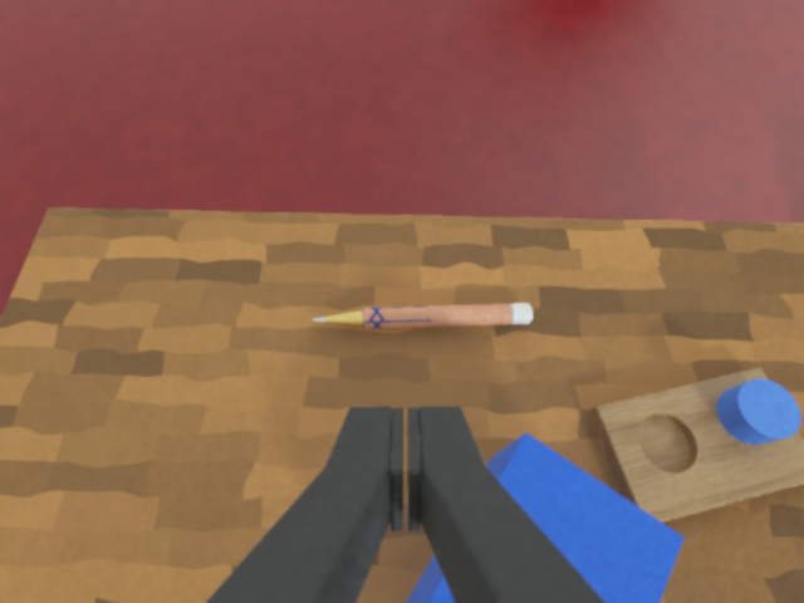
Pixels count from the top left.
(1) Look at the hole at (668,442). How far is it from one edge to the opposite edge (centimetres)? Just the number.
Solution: 2
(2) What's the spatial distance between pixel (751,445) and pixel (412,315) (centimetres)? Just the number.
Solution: 13
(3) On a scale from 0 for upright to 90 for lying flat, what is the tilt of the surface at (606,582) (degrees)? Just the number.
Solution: 90
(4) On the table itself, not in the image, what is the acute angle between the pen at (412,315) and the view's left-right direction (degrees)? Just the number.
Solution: 2
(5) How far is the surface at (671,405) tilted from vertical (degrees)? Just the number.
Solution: 90
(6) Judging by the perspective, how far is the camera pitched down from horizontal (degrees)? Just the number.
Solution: 64
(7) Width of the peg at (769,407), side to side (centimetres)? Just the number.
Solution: 2
